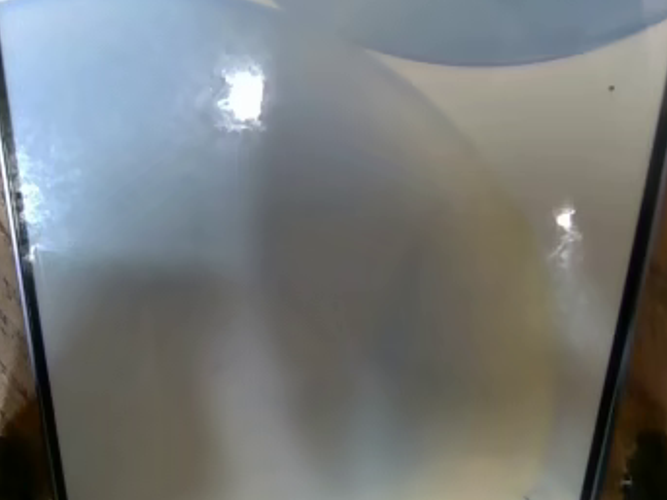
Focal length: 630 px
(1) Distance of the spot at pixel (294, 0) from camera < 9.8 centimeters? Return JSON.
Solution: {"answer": true}
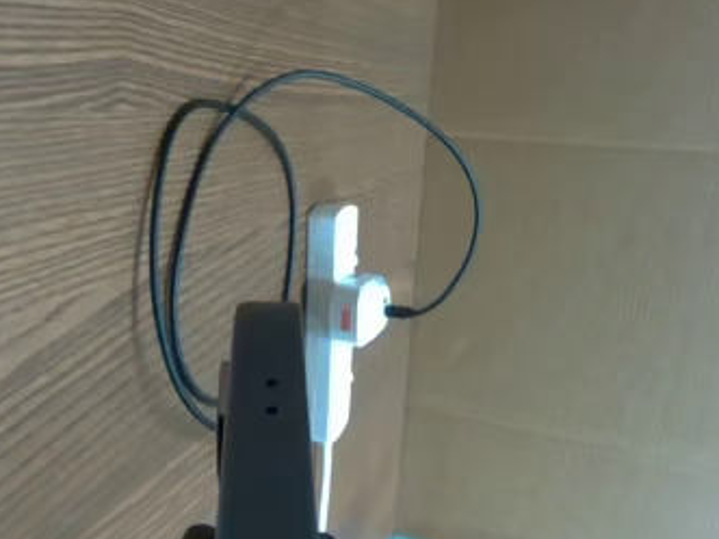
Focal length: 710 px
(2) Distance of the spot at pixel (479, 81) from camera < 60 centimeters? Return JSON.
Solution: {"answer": false}
